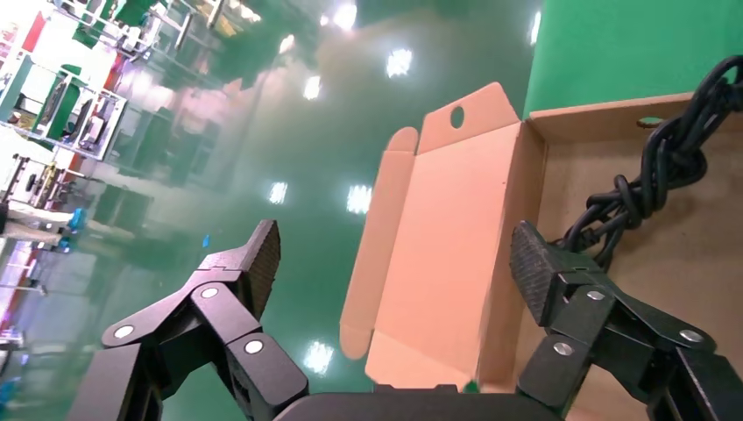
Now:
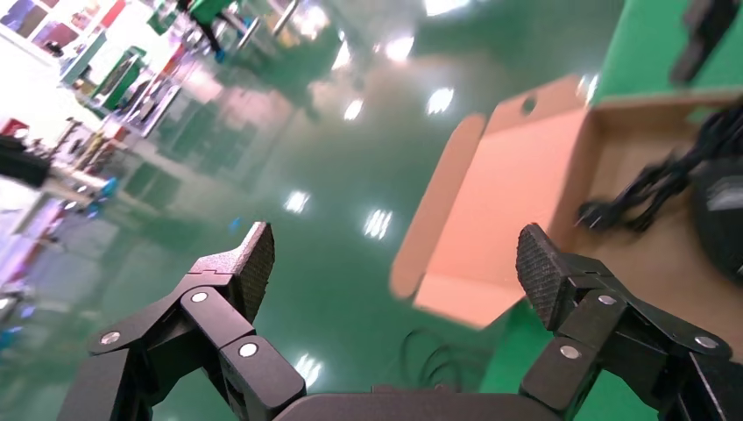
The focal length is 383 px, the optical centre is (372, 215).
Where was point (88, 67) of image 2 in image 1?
[21, 97]
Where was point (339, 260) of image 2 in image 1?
[288, 309]
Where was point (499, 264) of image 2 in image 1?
[445, 325]
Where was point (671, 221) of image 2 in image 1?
[629, 263]
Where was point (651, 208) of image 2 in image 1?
[607, 245]
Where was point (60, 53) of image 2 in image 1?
out of view
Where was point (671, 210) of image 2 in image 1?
[628, 249]
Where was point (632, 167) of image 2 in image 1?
[580, 187]
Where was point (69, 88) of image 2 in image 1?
[5, 124]
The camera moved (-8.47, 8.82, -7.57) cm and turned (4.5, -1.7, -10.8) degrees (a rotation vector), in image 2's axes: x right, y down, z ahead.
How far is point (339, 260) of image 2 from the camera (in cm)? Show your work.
Same point in image 1: (288, 309)
Lens distortion: small
Without the rotation = (288, 309) rotated by (-4.5, 1.7, 10.8) degrees = (279, 324)
Shift in y = 324 - 260 = 64 px
Pixels from centre = 324 - 215 = 109 px
Depth = (focal length * move down - pixels from centre * move ahead) / shift = (383 * 8.82 - 109 * (-7.57)) / 64 = (3378.06 - (-825.13)) / 64 = 4203.19 / 64 = 65.7 cm
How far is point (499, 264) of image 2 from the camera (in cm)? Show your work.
Same point in image 1: (445, 325)
Lens distortion: small
Without the rotation = (445, 325) rotated by (-4.5, 1.7, 10.8) degrees = (433, 372)
Shift in y = 372 - 264 = 108 px
Pixels from centre = 372 - 215 = 157 px
Depth = (focal length * move down - pixels from centre * move ahead) / shift = (383 * 8.82 - 157 * (-7.57)) / 108 = (3378.06 - (-1188.49)) / 108 = 4566.55 / 108 = 42.3 cm
